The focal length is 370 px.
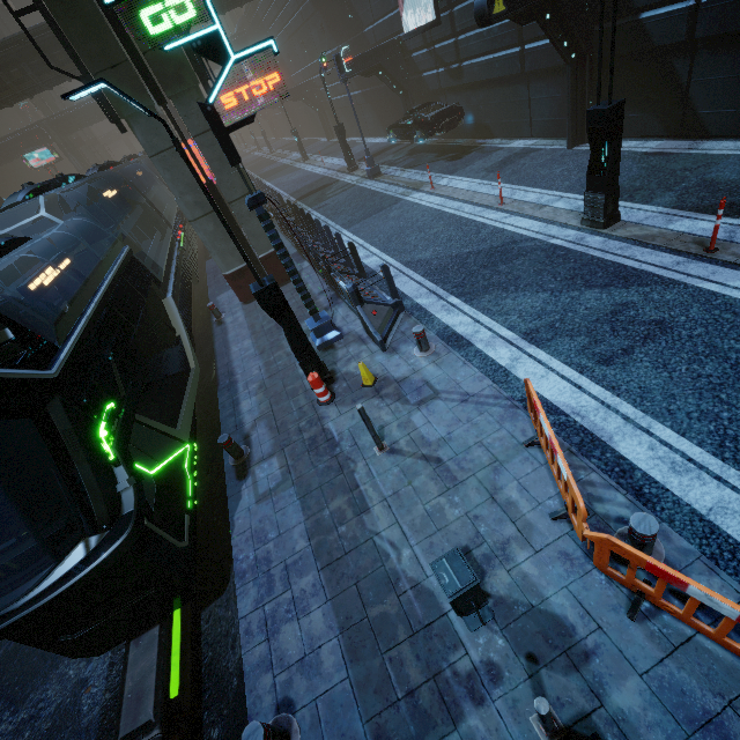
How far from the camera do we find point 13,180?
5678 cm

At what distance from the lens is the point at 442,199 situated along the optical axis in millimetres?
13812

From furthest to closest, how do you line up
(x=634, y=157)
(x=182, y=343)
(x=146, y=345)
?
(x=634, y=157)
(x=182, y=343)
(x=146, y=345)

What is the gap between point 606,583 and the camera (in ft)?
12.6

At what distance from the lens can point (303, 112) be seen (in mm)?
41562

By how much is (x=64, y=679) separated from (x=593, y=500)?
8888 millimetres

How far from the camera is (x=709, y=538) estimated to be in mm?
3836

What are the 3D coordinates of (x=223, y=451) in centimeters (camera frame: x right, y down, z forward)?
(-296, 165, 748)

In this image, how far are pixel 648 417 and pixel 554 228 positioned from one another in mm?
6288

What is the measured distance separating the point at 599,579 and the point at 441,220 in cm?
1112

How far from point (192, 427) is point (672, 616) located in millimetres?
8391

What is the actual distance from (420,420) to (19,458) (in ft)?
19.2

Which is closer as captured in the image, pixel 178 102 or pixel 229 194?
pixel 178 102

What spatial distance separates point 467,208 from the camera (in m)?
12.3

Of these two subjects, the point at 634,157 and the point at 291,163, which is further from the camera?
the point at 291,163

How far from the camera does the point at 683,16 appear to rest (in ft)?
30.1

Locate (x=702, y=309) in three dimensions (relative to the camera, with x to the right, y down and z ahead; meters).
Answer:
(5.39, -0.99, 6.00)

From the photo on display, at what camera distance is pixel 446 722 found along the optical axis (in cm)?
350

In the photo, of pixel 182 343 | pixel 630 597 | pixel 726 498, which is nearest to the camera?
pixel 630 597

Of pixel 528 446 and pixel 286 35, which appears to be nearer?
pixel 528 446

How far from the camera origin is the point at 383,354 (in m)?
8.04

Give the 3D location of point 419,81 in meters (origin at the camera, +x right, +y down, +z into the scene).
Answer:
(2.65, -15.56, 19.95)

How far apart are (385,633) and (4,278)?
2359 inches
